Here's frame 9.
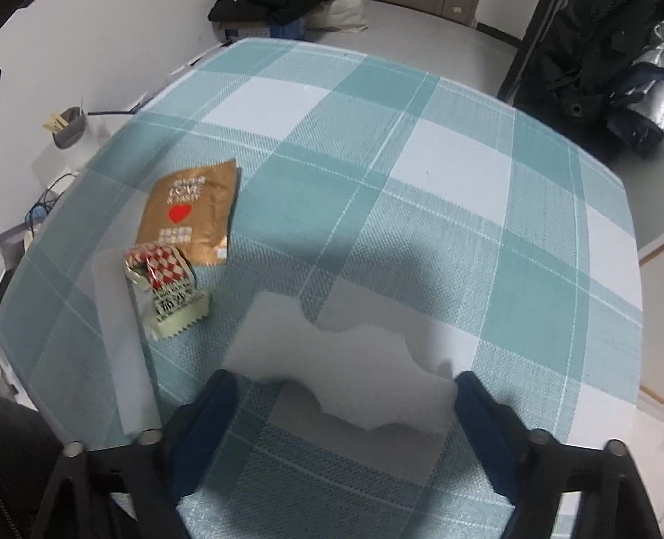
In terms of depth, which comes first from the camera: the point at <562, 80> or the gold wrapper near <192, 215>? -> the gold wrapper near <192, 215>
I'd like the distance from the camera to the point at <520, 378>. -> approximately 0.12 m
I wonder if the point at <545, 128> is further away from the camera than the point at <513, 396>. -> yes
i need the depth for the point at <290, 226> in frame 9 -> approximately 0.15 m
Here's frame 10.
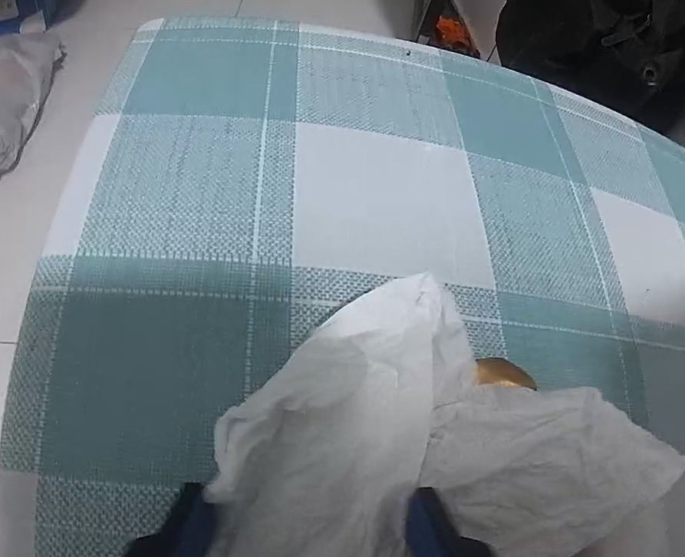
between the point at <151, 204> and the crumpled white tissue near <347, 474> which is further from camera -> the point at <151, 204>
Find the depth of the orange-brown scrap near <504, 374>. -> approximately 0.14 m
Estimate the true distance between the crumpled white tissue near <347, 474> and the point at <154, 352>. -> approximately 0.07 m
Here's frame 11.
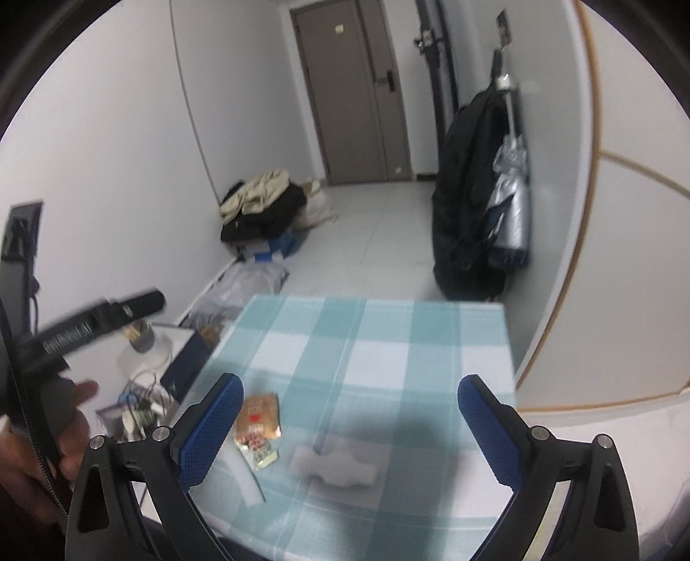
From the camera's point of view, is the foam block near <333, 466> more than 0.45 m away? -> no
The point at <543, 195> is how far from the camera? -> approximately 0.29 m
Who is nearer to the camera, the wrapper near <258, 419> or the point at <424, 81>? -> the wrapper near <258, 419>
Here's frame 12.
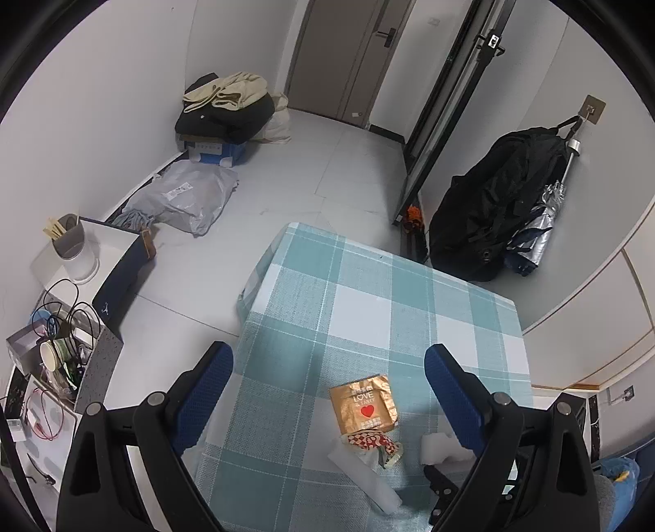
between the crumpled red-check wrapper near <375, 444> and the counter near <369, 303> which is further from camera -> the counter
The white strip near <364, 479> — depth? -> approximately 0.18 m
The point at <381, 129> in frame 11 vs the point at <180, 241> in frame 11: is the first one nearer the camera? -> no
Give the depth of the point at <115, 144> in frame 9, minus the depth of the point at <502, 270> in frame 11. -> -0.27 m
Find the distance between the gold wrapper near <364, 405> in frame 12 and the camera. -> approximately 0.22 m
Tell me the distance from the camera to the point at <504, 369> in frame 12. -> approximately 0.30 m
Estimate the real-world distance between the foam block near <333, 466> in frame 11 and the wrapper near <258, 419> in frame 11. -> approximately 0.11 m
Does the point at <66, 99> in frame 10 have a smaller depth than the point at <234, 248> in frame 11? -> yes
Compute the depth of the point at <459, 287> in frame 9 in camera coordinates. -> approximately 0.14 m
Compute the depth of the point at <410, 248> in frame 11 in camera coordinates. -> approximately 1.36 m
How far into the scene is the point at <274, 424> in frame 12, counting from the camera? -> approximately 0.20 m
